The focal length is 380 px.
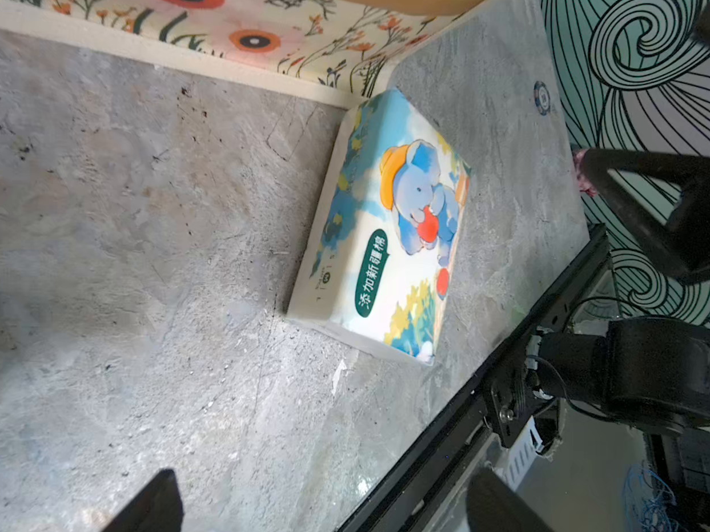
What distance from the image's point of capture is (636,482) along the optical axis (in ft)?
2.159

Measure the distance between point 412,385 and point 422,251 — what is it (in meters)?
0.119

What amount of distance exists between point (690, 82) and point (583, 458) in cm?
47.4

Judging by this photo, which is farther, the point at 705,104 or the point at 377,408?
the point at 705,104

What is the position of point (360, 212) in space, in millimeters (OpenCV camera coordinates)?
(2, -29, 221)

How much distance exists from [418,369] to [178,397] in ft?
0.629

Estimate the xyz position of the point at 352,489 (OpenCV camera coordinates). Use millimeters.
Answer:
(-3, 144, 268)

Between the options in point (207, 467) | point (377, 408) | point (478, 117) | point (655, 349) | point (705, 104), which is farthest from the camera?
point (705, 104)

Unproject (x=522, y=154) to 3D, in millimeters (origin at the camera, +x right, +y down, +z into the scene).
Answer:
(196, -123, 471)

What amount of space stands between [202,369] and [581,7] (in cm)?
66.6

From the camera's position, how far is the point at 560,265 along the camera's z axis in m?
0.521

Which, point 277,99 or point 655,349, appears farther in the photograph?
point 655,349

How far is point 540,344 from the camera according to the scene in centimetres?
42.0

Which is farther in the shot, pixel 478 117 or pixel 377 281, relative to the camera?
pixel 478 117

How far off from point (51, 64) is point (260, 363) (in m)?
0.174

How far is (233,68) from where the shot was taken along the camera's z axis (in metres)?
0.219

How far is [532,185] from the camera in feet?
1.576

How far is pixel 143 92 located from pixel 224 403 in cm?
16.1

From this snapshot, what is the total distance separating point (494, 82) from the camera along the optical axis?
435mm

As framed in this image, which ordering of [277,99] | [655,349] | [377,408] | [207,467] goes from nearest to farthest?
[207,467], [277,99], [377,408], [655,349]

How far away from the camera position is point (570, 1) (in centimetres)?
56.8

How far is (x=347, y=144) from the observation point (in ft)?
0.835

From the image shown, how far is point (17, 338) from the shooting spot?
150mm
